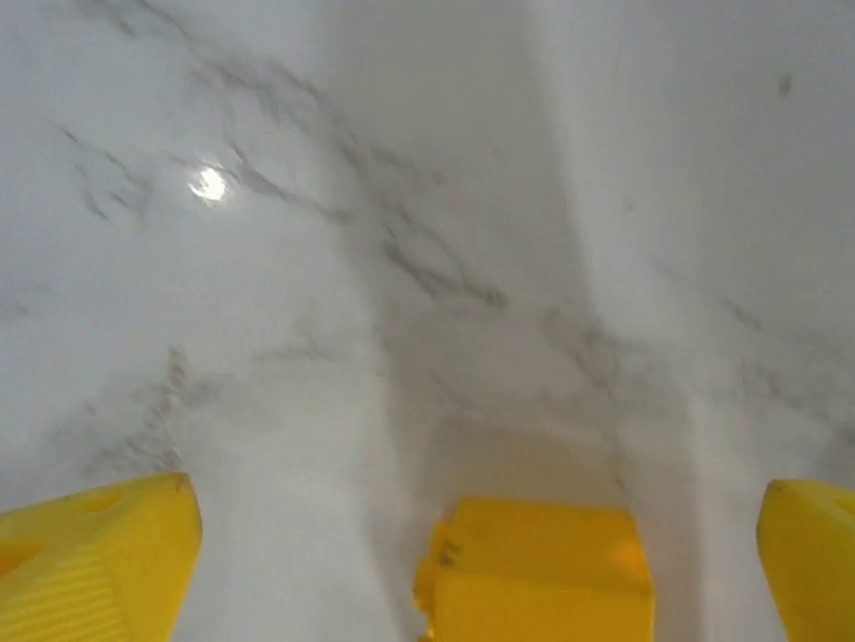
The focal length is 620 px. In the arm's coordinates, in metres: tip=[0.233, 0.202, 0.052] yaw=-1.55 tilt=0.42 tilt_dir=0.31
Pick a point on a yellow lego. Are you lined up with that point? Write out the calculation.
Yellow lego: pixel (516, 571)
Spot straight below the gripper: (506, 429)
Offset right in the image ≈ 0.005 m
Offset up in the image ≈ -0.016 m
Image right, in the arm's axes = (cos(yaw), sin(yaw)) = (cos(-1.55), sin(-1.55)) = (0.021, -1.000)
Image up, in the arm's axes = (-sin(yaw), cos(yaw)) = (1.000, 0.021)
Move = offset right × image right + offset up × image up = 0.005 × (0.021, -1.000) + (-0.016) × (1.000, 0.021) = (-0.016, -0.005) m
Goal = tip + move = (0.233, 0.202) + (-0.016, -0.005) = (0.217, 0.197) m
Distance to move = √((-0.016)² + (-0.005)²) = 0.017 m
Lined up (within 0.02 m)? 0.017 < 0.02, so yes
